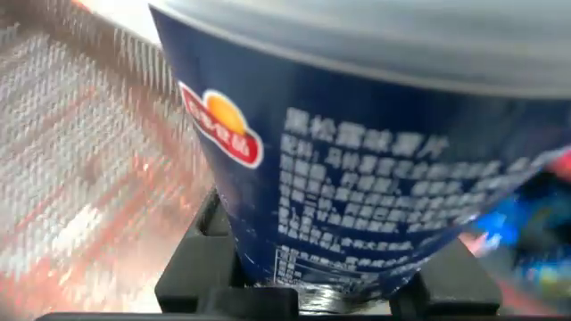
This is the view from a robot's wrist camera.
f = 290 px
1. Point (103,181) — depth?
37.3 centimetres
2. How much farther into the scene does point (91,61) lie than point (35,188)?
7.7 centimetres
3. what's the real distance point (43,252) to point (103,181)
10.1 centimetres
